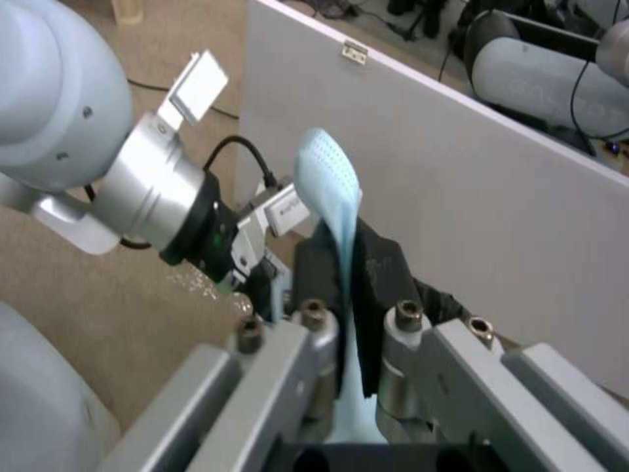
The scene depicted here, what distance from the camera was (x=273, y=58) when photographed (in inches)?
24.16

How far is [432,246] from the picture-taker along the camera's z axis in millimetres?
744

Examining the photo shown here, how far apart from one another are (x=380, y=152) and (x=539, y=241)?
36.7 centimetres

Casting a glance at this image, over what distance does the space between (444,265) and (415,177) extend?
0.20m

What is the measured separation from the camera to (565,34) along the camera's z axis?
983 millimetres

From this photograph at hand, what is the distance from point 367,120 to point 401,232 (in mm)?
223

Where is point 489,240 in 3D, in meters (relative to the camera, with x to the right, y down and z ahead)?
(0.381, 0.007, 0.697)

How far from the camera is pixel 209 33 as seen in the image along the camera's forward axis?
3.995 ft

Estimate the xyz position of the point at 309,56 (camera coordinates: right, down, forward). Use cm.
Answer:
(-1.1, -25.2, 59.5)

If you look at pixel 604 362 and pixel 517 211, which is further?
pixel 604 362

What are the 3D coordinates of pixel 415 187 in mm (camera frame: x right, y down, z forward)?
(212, -78, 677)

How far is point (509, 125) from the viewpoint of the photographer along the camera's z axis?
57.1cm

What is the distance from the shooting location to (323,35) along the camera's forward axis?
569 millimetres

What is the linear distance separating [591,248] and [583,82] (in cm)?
45.6

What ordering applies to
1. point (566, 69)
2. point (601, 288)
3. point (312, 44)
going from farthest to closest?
1. point (566, 69)
2. point (601, 288)
3. point (312, 44)

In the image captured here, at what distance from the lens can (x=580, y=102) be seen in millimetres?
902

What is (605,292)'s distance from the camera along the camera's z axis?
69.2 centimetres

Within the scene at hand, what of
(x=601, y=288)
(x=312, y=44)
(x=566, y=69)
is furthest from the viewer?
(x=566, y=69)

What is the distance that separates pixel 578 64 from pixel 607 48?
16.8 centimetres

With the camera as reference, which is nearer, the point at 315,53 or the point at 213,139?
the point at 315,53

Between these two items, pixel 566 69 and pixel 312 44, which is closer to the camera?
pixel 312 44

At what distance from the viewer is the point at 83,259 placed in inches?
26.50

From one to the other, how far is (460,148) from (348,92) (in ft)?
0.76
